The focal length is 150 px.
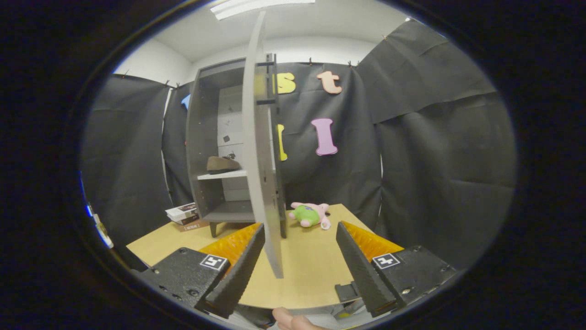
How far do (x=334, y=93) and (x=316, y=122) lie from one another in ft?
0.409

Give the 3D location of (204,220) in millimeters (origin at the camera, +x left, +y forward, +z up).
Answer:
(125, 164, -77)

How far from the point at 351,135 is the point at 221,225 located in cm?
40.1

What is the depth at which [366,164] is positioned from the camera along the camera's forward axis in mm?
403

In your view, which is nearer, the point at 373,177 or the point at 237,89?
the point at 237,89

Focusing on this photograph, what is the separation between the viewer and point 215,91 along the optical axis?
223 millimetres

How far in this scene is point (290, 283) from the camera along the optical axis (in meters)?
0.101

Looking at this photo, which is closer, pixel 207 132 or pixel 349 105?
pixel 207 132

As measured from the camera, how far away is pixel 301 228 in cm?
21.9

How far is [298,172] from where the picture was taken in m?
0.391

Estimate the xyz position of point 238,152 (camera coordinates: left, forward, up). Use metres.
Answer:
(0.104, 0.250, 0.037)

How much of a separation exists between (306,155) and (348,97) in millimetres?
242

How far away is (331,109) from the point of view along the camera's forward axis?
1.243ft

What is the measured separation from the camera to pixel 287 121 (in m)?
0.374

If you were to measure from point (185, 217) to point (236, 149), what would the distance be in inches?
6.57

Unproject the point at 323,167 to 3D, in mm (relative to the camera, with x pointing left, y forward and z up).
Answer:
(-71, 399, 9)

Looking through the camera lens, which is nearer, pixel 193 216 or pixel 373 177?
pixel 193 216

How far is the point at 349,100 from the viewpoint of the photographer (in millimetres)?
380

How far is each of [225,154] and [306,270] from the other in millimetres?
239

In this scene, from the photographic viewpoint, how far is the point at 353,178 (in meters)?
0.410

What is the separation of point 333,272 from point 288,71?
520 mm
